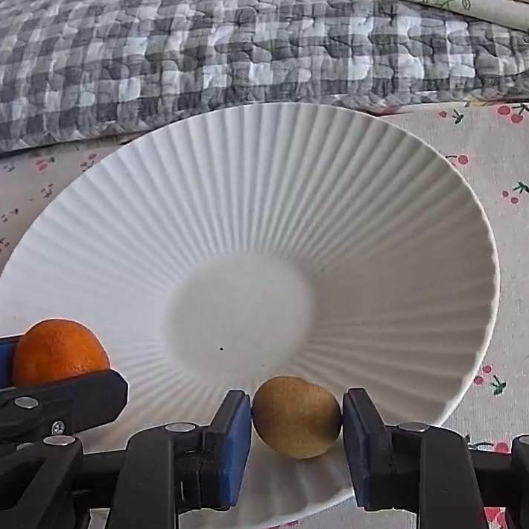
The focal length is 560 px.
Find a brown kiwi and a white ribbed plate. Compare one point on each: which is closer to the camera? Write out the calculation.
Brown kiwi: pixel (298, 416), depth ~ 13.1 cm
White ribbed plate: pixel (298, 188), depth ~ 26.6 cm
Comparison: 13.1 < 26.6
Closer to the camera: brown kiwi
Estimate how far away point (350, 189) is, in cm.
25.4
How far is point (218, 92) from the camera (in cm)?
33.2
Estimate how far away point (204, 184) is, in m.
0.276
